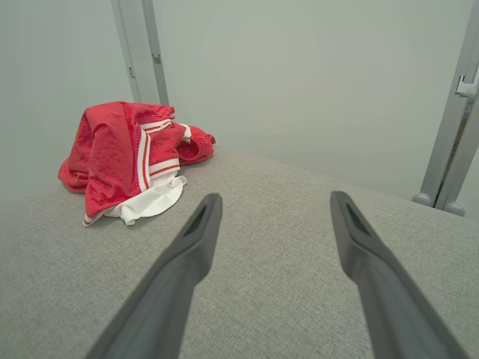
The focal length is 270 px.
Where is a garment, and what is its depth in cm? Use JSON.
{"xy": [133, 147], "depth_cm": 35.7}
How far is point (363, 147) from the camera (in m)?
0.67
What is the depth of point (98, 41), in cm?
88.1
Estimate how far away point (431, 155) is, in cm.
58.6
